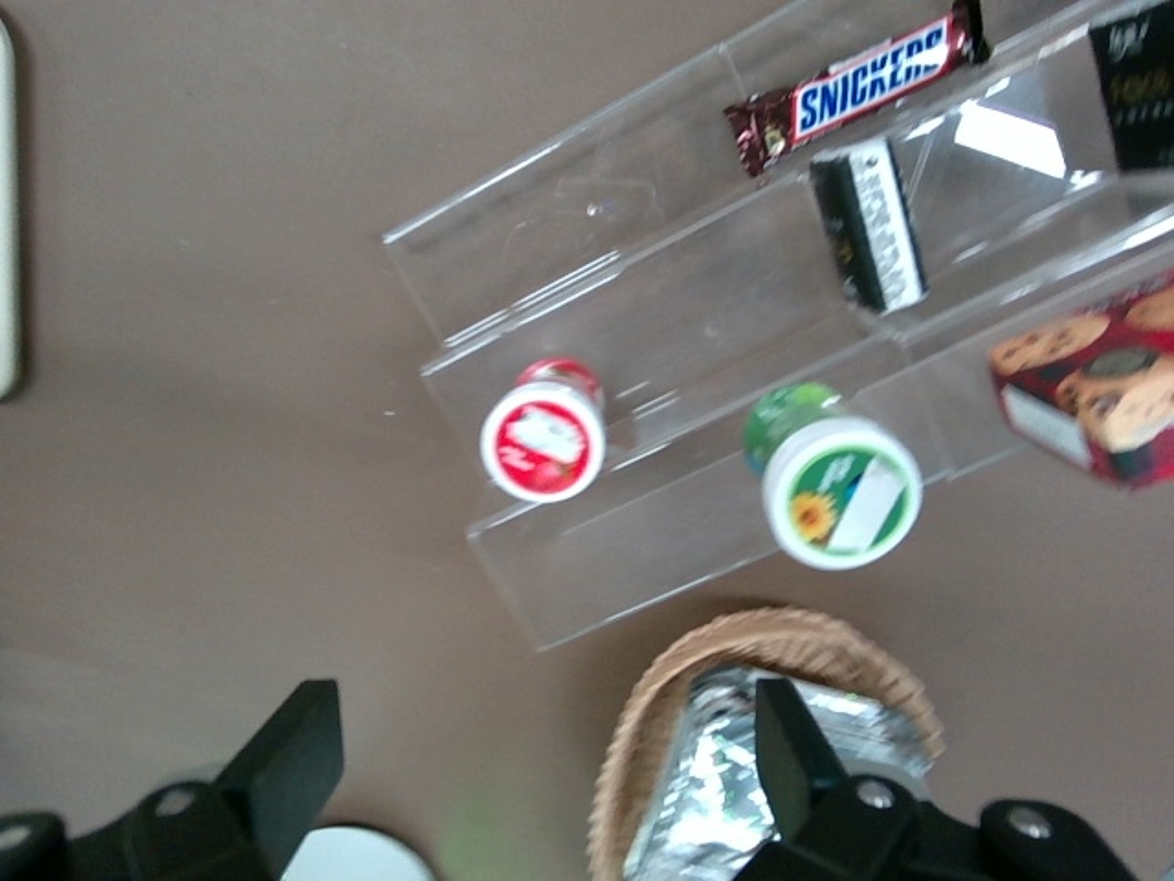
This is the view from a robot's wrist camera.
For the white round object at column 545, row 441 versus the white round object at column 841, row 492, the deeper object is the white round object at column 545, row 441.
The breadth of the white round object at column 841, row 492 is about 5.6 centimetres.
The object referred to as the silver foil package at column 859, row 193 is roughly 7.6 centimetres long.
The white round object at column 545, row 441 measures 5.6 centimetres across.
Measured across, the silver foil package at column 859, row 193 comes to 3.5 centimetres.
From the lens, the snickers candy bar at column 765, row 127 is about 39.7 centimetres away.
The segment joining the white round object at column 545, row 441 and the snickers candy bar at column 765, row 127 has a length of 22.6 centimetres.
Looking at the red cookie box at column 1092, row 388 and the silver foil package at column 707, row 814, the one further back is the silver foil package.
